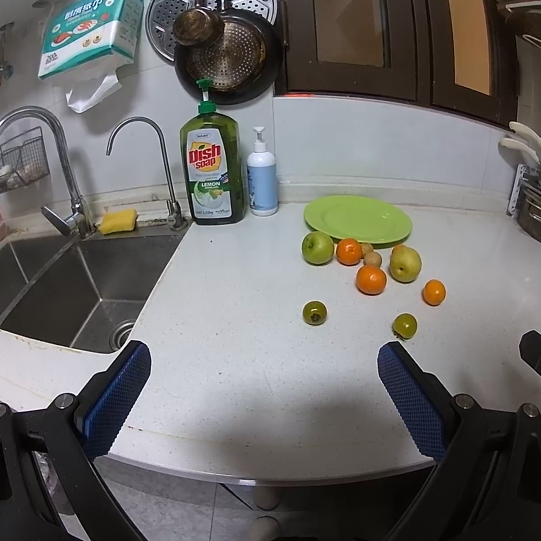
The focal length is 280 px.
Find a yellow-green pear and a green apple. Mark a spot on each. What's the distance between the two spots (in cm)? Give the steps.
Yellow-green pear: at (405, 263), depth ≈ 35.1 cm
Green apple: at (318, 247), depth ≈ 39.7 cm
Offset in the image plane ≈ 12.2 cm
Depth offset = 39.7 − 35.1 = 4.6 cm
Distance = √(offset in the image plane² + depth offset²) = √(12.2² + 4.6²) = 13.0 cm
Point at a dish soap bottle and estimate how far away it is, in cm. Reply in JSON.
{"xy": [212, 171], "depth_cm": 49.0}
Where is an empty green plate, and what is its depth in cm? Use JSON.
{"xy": [358, 220], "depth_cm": 53.5}
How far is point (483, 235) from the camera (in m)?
0.48
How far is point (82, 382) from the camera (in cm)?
24.5
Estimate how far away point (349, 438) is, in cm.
19.8
